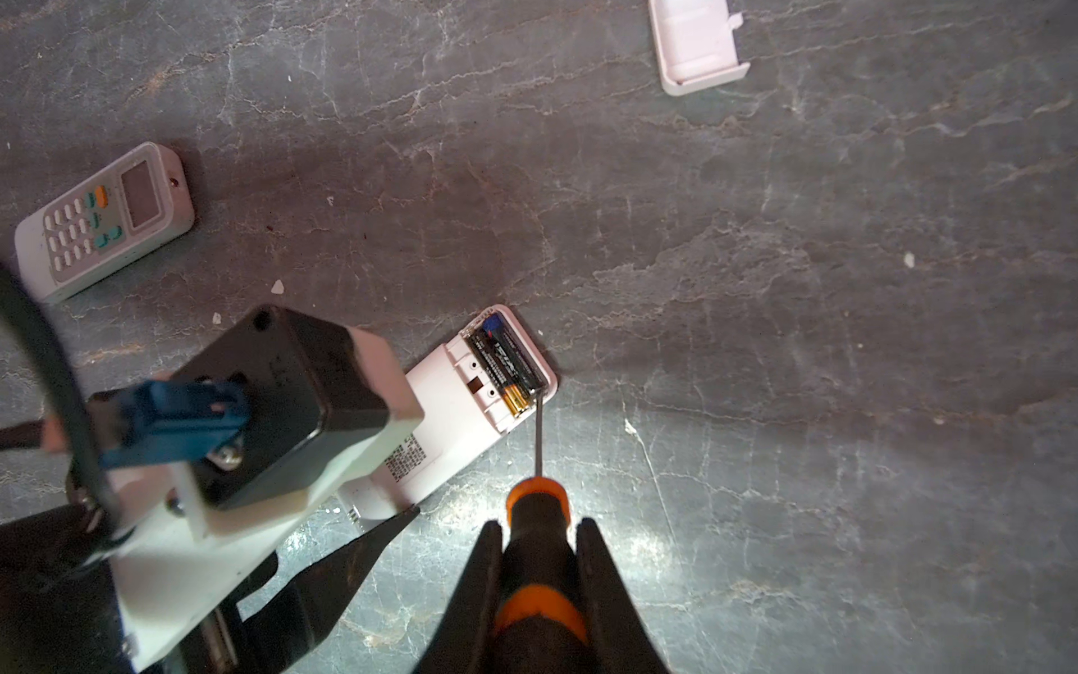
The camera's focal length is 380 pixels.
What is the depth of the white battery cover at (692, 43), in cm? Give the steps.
Physical size: about 3.6 cm
Edges: (656, 49), (733, 37)
Size in pixels = sqrt((733 - 656)^2 + (49 - 37)^2) = 78 px
Depth = focal length * physical size / size in pixels = 380 * 3.6 / 78 = 17.5 cm
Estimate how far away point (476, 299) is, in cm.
20.5
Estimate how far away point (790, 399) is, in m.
0.173
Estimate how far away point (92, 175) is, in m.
0.269
